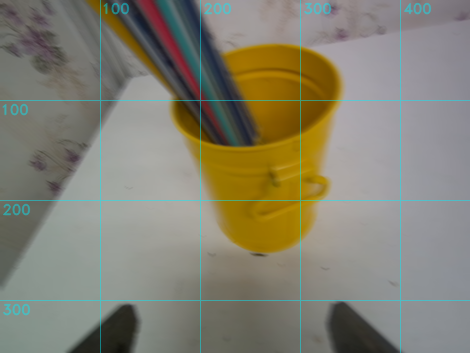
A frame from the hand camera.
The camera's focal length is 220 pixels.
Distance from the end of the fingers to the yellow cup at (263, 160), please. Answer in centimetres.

6.5

